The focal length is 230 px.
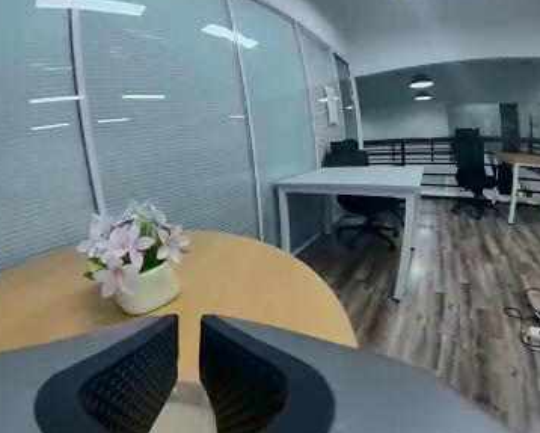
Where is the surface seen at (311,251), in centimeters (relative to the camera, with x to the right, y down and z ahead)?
(39.5, 32.5, 223.7)

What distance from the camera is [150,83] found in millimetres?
890

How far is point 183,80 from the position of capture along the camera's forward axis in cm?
104.2

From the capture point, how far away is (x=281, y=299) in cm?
42.1

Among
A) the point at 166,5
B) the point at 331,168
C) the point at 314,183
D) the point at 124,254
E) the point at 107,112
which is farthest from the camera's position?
the point at 331,168

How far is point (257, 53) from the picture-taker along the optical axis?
4.996 ft

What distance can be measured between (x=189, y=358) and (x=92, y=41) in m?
1.205

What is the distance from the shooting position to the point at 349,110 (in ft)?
11.096

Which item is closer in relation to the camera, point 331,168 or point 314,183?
point 314,183

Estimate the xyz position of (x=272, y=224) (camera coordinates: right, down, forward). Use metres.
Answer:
(0.020, 0.060, 1.846)

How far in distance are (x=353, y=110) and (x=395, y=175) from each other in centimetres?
246.5

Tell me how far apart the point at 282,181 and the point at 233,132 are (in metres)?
0.594

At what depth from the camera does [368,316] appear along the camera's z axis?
135.4cm

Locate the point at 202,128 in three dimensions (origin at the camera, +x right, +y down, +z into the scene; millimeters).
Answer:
(-357, -496, 1189)

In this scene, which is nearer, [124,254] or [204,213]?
[124,254]

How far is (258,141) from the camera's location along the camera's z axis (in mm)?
1600

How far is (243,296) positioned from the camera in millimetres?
429

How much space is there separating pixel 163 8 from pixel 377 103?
4.233 metres

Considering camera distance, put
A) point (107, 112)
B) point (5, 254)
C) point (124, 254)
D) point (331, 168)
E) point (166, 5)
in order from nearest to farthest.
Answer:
1. point (124, 254)
2. point (5, 254)
3. point (107, 112)
4. point (166, 5)
5. point (331, 168)

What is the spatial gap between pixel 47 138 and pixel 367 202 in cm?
239.3

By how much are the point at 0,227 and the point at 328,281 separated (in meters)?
1.955

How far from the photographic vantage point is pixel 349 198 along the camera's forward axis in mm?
2264

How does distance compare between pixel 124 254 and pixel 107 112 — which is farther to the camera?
pixel 107 112
